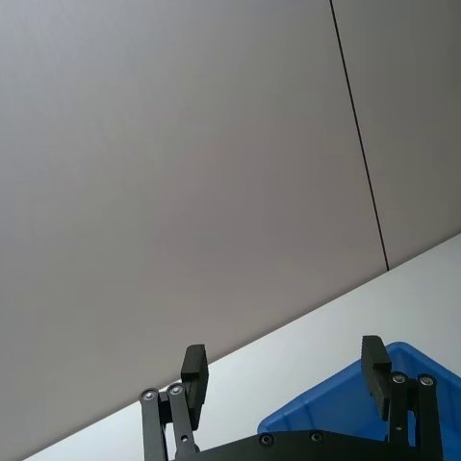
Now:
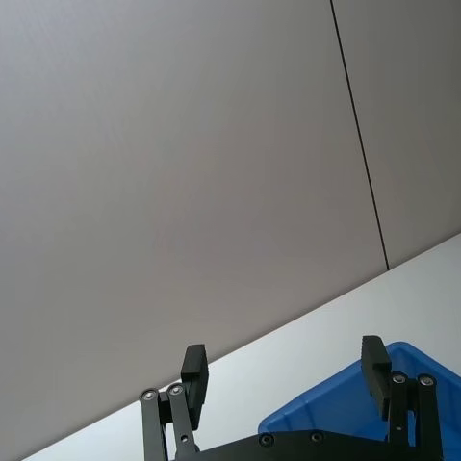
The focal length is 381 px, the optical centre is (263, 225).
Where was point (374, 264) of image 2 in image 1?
[374, 264]
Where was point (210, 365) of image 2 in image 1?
[210, 365]
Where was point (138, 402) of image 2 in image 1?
[138, 402]
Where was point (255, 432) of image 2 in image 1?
[255, 432]
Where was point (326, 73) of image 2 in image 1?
[326, 74]
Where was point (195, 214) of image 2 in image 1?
[196, 214]
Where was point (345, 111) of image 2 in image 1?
[345, 111]
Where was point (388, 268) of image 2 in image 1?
[388, 268]
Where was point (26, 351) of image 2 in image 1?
[27, 351]
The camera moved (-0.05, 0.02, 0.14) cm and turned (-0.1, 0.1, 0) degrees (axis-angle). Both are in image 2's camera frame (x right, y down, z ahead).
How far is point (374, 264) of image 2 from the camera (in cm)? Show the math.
In image 1: (374, 264)
Lens distortion: small
With the camera's turn undone = (374, 264) rotated by (0.1, -0.1, 0) degrees = (373, 263)
Shift in x = 373 - 374 = -1 px, too small to triangulate
Depth by eye: about 68.5 cm
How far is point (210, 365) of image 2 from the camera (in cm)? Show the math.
In image 1: (210, 365)
Lens distortion: small
With the camera's turn undone = (210, 365) rotated by (0.1, -0.1, 0) degrees = (209, 364)
Shift in x = 209 - 210 = -1 px, too small to triangulate
Depth by eye: about 57.3 cm
